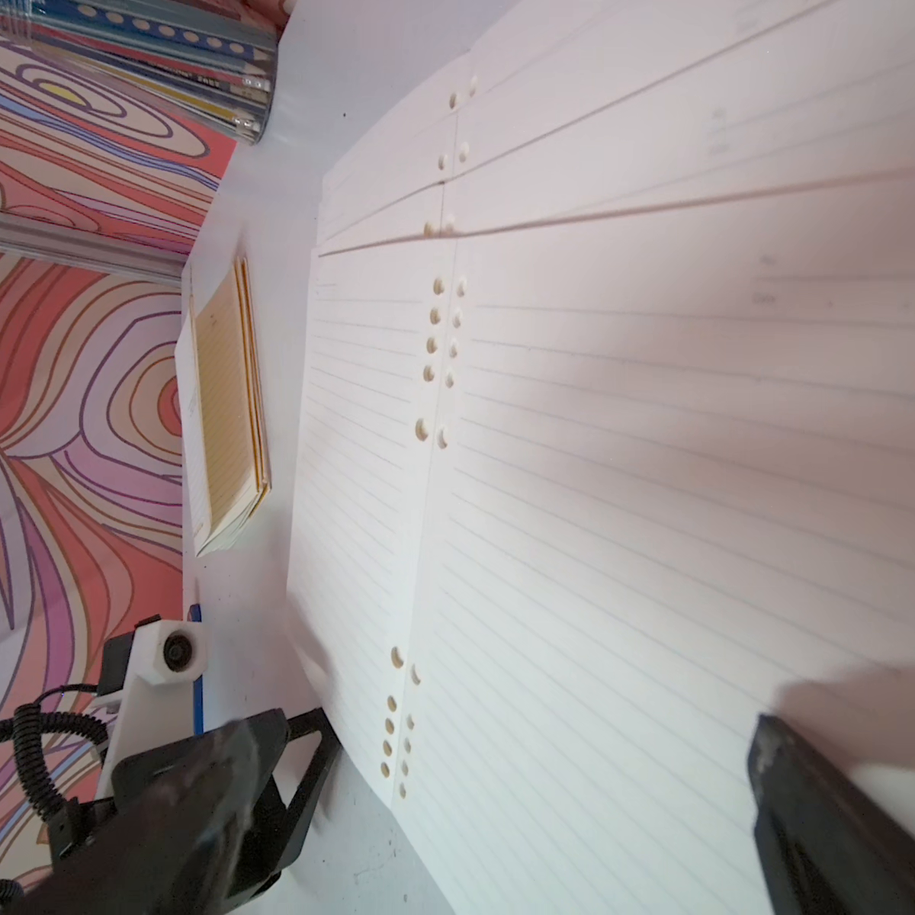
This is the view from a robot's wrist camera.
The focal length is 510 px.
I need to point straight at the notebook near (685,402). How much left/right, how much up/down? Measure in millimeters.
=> 39 millimeters to the right and 46 millimeters up.
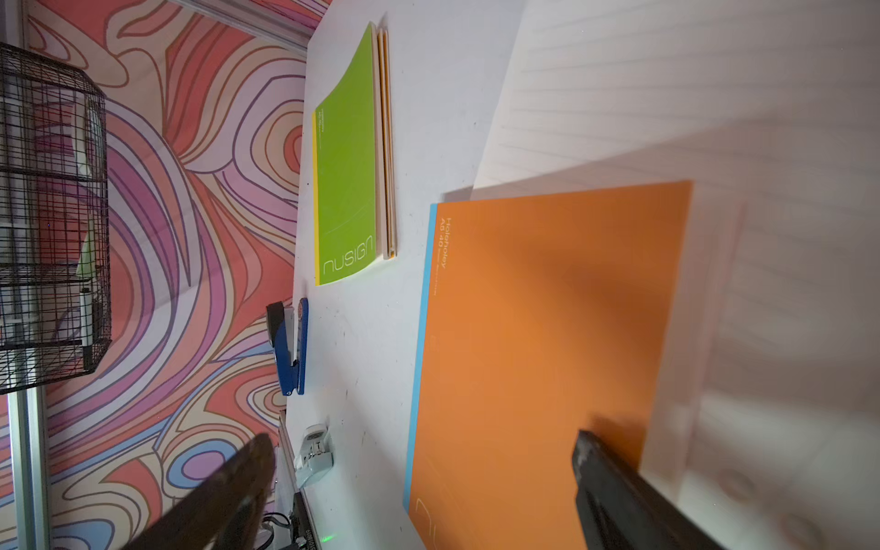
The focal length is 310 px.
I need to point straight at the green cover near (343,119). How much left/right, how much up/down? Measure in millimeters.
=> 94 millimeters to the left and 80 millimeters up.
